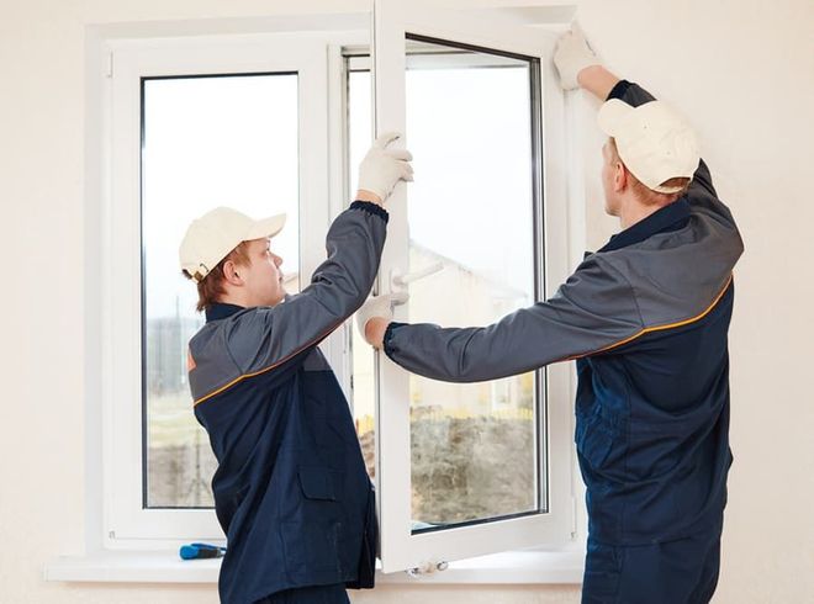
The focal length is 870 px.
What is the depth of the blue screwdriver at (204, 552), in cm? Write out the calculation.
Edge pixels: (178, 552), (225, 549)
Actual size parallel to the image plane ≈ 12.2 cm
Size in pixels = √((225 − 178)² + (552 − 549)²) = 47 px
Distance from the camera = focal length × actual size ÷ size in pixels = 870 × 12.2 ÷ 47 = 225.8 cm
